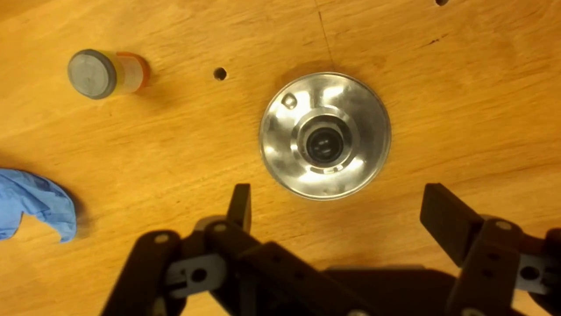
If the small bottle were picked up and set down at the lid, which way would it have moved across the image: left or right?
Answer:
Right
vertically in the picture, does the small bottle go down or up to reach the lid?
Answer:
Down
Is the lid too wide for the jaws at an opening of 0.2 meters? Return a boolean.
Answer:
False
